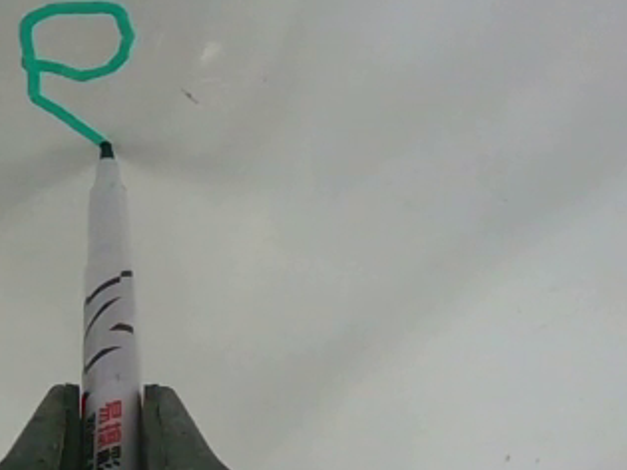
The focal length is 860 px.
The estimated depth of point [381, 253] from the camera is 209 mm.
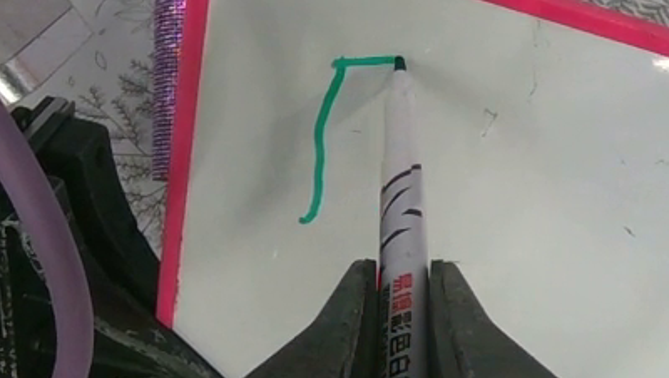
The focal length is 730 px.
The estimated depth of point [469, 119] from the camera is 190 mm.
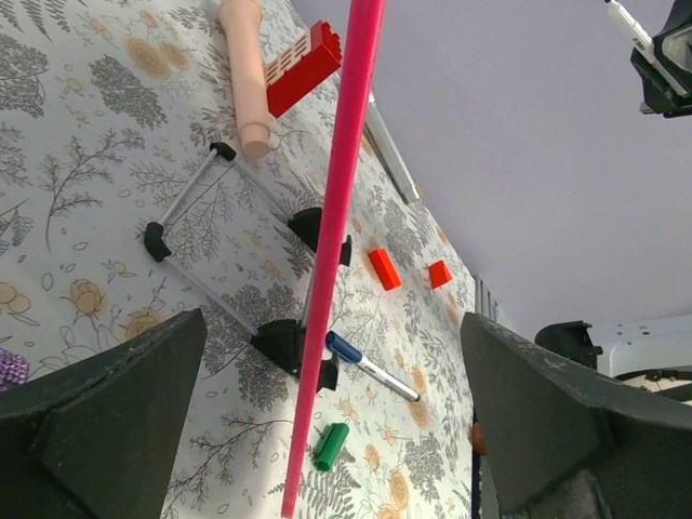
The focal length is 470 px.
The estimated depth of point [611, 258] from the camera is 893 mm.
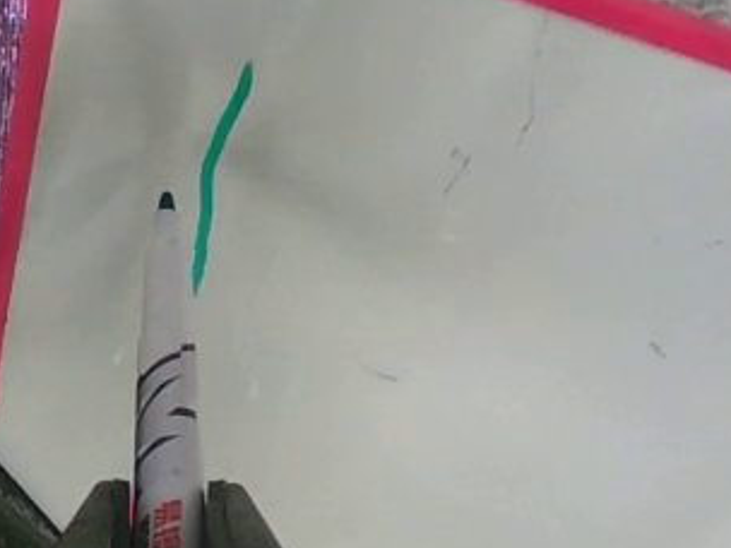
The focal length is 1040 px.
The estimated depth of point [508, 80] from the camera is 189 mm.
